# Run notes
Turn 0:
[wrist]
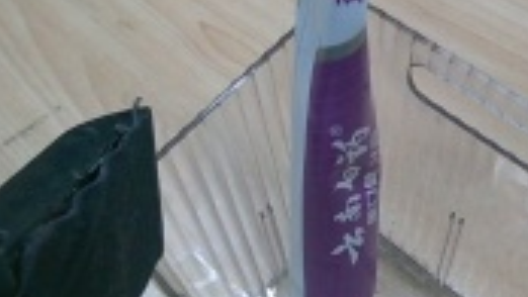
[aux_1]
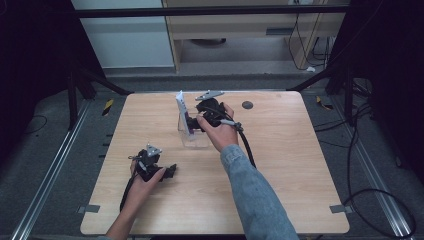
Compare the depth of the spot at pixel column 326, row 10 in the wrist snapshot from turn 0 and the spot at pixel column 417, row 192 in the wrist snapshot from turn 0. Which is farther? The spot at pixel column 417, row 192 in the wrist snapshot from turn 0
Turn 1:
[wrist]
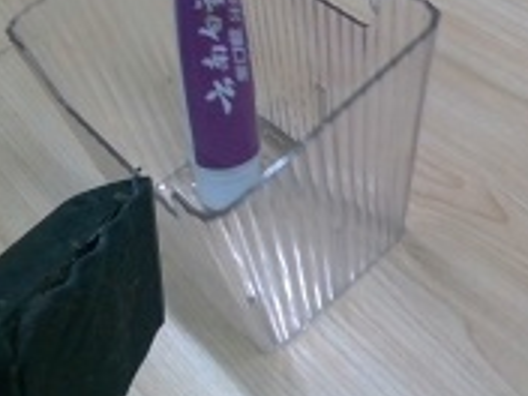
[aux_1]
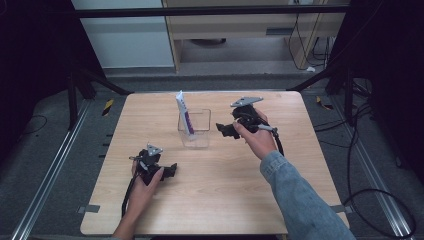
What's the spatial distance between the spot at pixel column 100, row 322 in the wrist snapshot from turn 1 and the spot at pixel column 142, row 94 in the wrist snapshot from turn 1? 7.8 inches
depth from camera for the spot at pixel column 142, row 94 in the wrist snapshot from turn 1 10.6 inches
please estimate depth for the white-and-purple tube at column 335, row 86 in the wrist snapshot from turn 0 6.2 inches
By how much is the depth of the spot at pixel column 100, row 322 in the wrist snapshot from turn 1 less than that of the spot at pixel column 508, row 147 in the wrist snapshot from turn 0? 4.0 inches
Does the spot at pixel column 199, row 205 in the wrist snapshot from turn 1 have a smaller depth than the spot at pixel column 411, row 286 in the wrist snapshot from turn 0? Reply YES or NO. NO
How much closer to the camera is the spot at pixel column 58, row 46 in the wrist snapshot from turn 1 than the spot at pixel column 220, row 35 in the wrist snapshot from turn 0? 4.2 inches
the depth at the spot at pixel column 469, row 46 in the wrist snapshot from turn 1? 12.9 inches
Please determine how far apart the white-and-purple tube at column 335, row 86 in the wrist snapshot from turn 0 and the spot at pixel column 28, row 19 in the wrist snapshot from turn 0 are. 9.9 inches
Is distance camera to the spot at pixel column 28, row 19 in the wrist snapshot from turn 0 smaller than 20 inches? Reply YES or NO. YES
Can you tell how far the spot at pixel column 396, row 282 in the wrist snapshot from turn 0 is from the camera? 10.0 inches
